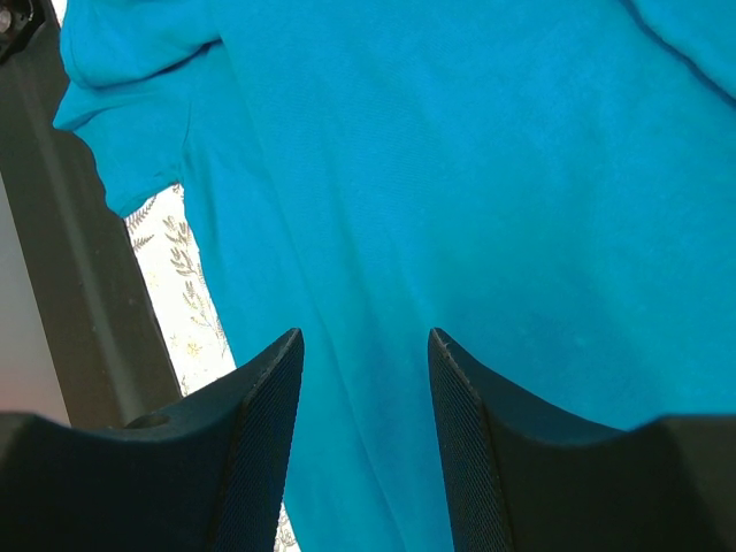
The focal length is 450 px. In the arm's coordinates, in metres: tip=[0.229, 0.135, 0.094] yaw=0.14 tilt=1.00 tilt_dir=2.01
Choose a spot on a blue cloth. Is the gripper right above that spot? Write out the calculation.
Blue cloth: at (504, 173)
Spot straight below the gripper: (435, 328)
Error right in the picture ≈ 0.034 m
Error up in the picture ≈ 0.074 m
Picture right, in the arm's axes = (cos(yaw), sin(yaw)) = (cos(0.14), sin(0.14)) = (0.990, 0.140)
Picture up, in the arm's axes = (-sin(yaw), cos(yaw)) = (-0.140, 0.990)
Move = error right × picture right + error up × picture up = 0.034 × (0.990, 0.140) + 0.074 × (-0.140, 0.990) = (0.023, 0.078) m
Goal = tip + move = (0.229, 0.135) + (0.023, 0.078) = (0.252, 0.213) m
Length of the move = √(0.023² + 0.078²) = 0.081 m
Lined up (within 0.02 m)? 0.081 ≥ 0.02, so no
